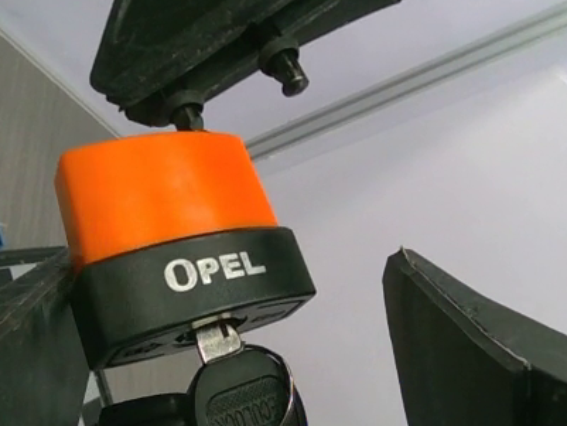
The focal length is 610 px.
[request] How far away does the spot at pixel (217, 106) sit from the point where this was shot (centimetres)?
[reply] Roughly 95.2 centimetres.
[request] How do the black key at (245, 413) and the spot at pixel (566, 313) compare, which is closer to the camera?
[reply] The black key at (245, 413), it seems.
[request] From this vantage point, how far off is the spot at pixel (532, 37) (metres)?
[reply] About 0.903 metres from the camera.
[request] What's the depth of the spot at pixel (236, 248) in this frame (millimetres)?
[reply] Depth: 118 millimetres.
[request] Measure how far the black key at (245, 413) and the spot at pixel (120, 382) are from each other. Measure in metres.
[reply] Around 0.600 metres, point to point.
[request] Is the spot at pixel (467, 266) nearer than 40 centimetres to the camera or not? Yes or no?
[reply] No
